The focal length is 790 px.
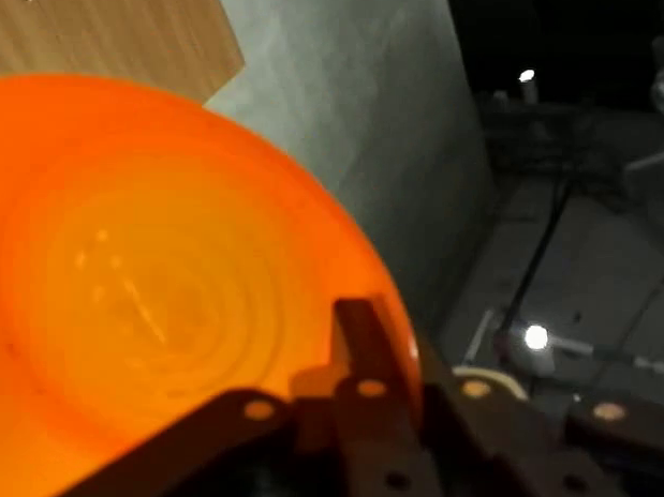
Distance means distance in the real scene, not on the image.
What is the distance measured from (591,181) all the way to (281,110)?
190.9 centimetres

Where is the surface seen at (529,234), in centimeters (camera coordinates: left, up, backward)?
(-115.5, 8.4, -484.9)

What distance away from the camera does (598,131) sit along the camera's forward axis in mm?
4571

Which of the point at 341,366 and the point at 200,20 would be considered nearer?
the point at 341,366

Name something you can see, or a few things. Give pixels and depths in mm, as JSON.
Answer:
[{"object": "orange bowl", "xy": [150, 309], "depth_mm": 186}]

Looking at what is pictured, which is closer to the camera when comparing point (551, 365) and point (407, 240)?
point (551, 365)

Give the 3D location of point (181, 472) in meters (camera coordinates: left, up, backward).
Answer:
(0.020, -0.029, -0.101)

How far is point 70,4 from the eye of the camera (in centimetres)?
247.0

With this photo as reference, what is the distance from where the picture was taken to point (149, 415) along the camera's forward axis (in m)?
0.192

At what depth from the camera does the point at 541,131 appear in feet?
15.698

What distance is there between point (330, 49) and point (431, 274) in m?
1.628

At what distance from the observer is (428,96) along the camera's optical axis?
15.511 ft

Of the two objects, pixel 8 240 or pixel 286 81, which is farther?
pixel 286 81

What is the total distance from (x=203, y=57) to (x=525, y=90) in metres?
2.318

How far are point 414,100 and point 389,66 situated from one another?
28.8 cm

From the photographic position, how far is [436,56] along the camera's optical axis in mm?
4713

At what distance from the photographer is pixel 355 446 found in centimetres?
10.3

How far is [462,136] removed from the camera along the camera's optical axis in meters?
5.004
